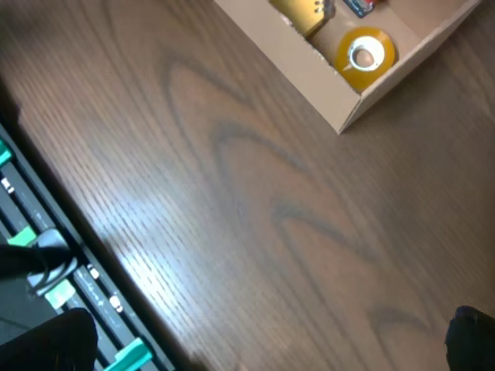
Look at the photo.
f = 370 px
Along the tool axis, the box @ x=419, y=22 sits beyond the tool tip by 340 mm.
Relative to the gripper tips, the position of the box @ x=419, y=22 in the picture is higher.
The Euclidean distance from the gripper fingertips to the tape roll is 333 mm.
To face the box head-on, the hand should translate 152 mm to the right and 84 mm up.
